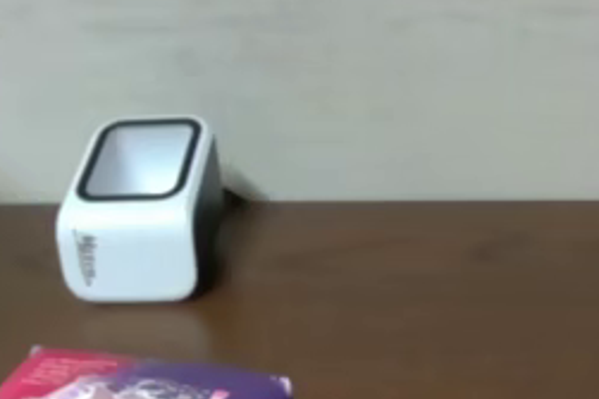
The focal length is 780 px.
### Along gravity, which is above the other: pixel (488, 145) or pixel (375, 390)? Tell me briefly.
It's pixel (488, 145).

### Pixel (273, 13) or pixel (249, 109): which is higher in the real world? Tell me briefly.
It's pixel (273, 13).

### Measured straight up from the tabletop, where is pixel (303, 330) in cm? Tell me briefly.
Its height is 0.0 cm.

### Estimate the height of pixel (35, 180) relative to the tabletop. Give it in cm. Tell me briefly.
Its height is 2.1 cm.

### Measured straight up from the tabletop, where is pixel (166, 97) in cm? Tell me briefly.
It's 8.5 cm up.

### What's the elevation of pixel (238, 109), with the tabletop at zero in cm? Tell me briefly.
Its height is 7.5 cm.

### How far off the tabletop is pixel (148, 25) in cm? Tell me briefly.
It's 13.7 cm up.

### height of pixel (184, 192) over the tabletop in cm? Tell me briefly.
Its height is 6.5 cm.

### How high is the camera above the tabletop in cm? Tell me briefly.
It's 24.2 cm up.

